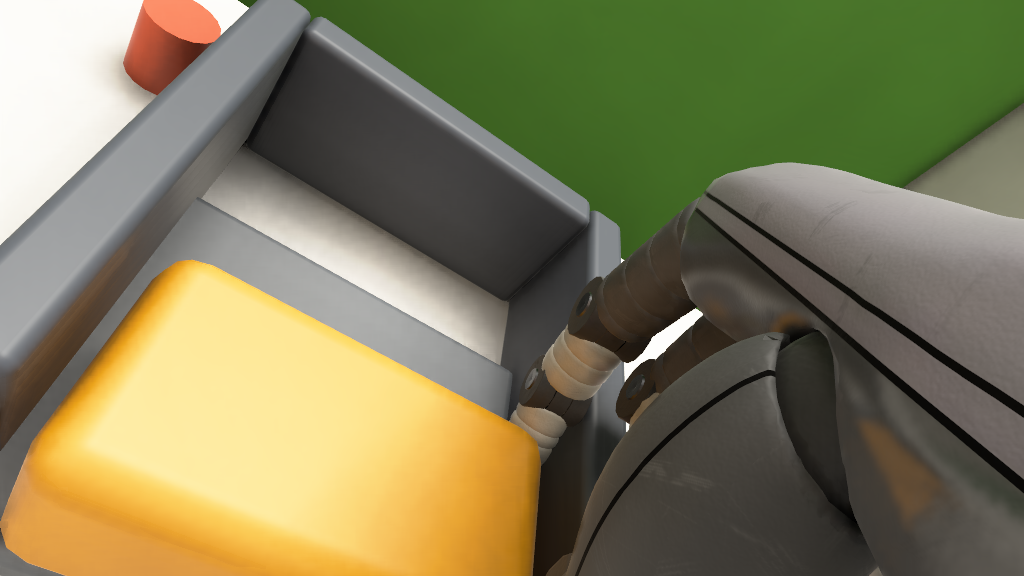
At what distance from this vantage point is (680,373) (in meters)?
0.148

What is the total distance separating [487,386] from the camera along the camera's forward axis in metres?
0.208

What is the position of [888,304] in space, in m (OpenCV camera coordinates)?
(0.036, 0.002, 0.065)

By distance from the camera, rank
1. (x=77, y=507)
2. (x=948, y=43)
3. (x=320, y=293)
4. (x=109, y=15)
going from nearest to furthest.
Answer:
(x=77, y=507), (x=320, y=293), (x=109, y=15), (x=948, y=43)

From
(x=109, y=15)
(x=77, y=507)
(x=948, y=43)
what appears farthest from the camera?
(x=948, y=43)

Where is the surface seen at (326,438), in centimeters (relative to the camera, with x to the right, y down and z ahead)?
(-3.4, 2.8, 12.7)

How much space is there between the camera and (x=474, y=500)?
13.9 cm

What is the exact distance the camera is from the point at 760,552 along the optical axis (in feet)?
0.235

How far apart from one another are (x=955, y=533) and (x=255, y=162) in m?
0.214

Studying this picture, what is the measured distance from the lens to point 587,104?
1234 millimetres

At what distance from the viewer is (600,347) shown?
160mm

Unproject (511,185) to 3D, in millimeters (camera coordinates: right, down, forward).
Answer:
(0, -33, 219)

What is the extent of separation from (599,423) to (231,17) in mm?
206

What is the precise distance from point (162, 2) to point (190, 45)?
0.053 ft

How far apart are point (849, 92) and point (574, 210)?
1.141 meters

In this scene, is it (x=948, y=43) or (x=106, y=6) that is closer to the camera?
(x=106, y=6)

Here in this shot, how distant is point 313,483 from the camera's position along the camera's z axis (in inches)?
4.73

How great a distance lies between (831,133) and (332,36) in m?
1.220

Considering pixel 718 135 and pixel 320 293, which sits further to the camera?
pixel 718 135

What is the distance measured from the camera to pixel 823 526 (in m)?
0.069

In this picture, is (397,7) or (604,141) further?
(604,141)

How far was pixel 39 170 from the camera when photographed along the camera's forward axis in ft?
0.569

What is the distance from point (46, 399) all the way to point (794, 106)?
4.142 ft
